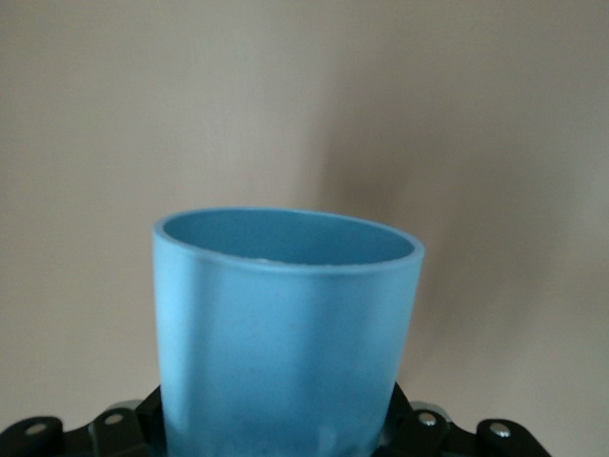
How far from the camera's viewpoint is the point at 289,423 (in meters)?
0.102

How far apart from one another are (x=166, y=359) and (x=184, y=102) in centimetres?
30.7

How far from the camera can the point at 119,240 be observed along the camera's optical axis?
0.395 metres

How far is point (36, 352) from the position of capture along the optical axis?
1.403 ft

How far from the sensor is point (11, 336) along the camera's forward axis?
419mm

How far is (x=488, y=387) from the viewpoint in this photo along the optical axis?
444 millimetres

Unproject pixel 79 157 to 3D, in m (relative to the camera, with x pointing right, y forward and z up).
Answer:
(-0.231, 0.371, 0.076)

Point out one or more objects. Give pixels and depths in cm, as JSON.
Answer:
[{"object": "cup", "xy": [286, 333], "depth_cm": 9.5}]

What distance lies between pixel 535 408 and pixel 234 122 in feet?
1.568

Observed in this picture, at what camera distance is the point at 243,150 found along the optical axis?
373 millimetres

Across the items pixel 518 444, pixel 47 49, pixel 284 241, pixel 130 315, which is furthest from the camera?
pixel 130 315

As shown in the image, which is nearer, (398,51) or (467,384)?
(398,51)

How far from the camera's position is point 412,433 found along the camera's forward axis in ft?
0.335

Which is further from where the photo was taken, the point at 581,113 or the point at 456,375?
the point at 456,375

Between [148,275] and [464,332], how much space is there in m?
0.365

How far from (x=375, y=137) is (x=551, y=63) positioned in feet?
0.607

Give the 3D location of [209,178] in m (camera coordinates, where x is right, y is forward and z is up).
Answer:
(-0.101, 0.380, 0.056)

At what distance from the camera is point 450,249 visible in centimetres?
40.2
